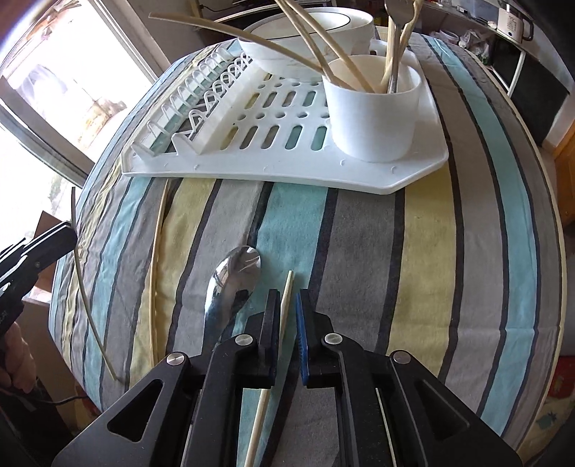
Need depth of pixel x=261, y=192 from the camera. Use mm. Roughly is fine. Leave out the unit. 172
closer one? pixel x=452, y=260 / pixel x=110, y=129 pixel x=452, y=260
Please tell me the depth of pixel x=232, y=351 as seen from the camera. Use mm. Roughly is fine. Leave out the unit. 71
If I'm looking through this camera, how far away is pixel x=166, y=170? Use mm. Roughly is fine. Leave out the unit. 201
